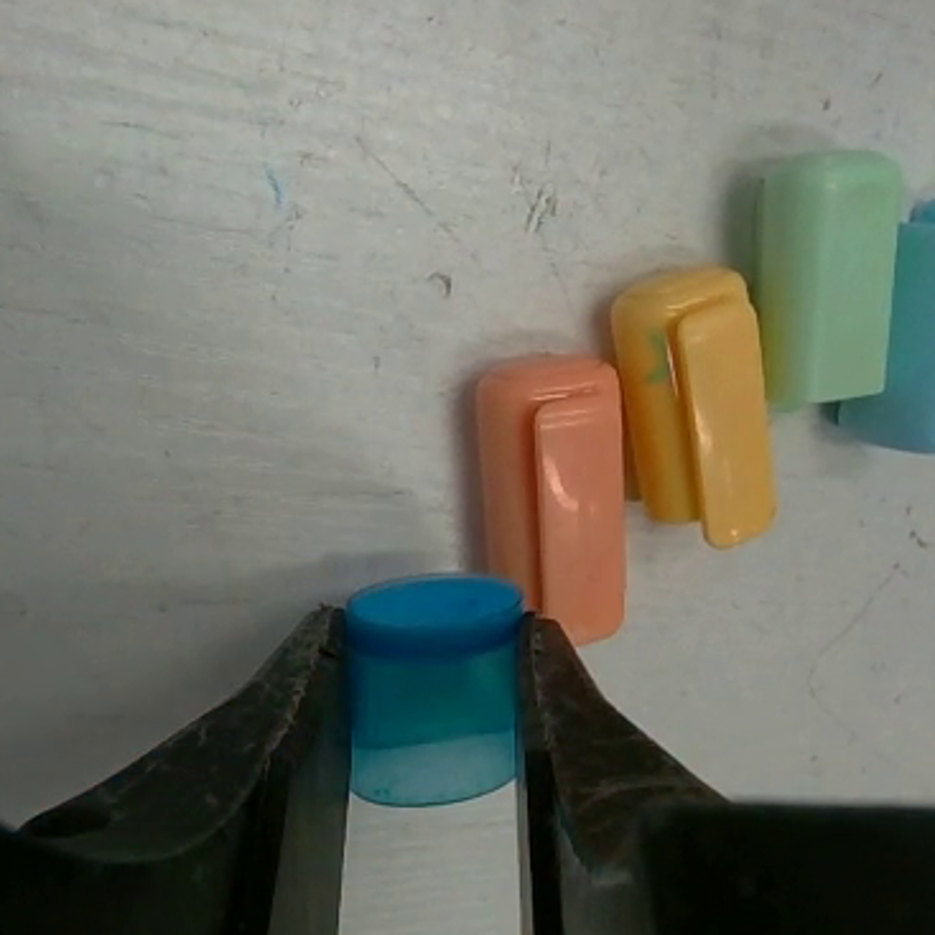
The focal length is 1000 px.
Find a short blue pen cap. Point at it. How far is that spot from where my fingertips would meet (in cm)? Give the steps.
Where the fingertips would meet: pixel (439, 639), depth ≈ 14.9 cm
Short blue pen cap: pixel (436, 699), depth ≈ 13.7 cm
Ahead = object depth - fingertip depth = 13.7 - 14.9 = -1.2 cm
Right of the fingertips ≈ 0.0 cm
Down from the fingertips ≈ 0.7 cm
Total distance = √(ahead² + right² + down²) = √((-1.2)² + 0.0² + 0.7²) = 1.4 cm
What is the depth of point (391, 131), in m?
0.146
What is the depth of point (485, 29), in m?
0.147
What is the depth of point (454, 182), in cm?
15.2
